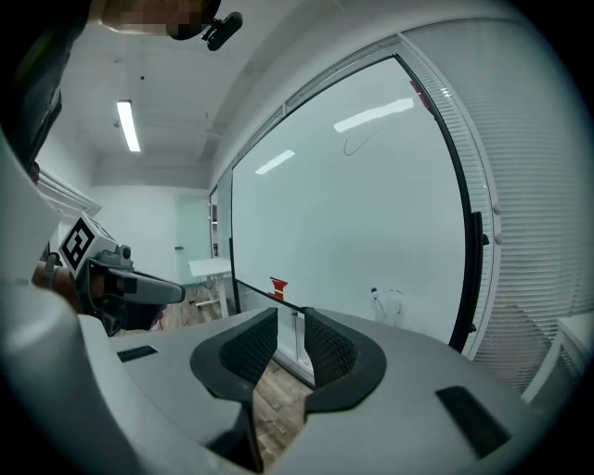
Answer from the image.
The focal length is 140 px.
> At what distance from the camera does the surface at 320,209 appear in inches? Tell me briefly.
The surface at 320,209 sits about 18 inches away.
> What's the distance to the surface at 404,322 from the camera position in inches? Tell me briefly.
About 11 inches from the camera.
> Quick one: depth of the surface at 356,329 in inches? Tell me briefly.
That's 3 inches.
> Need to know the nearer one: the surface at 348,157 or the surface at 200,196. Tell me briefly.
The surface at 348,157 is closest.
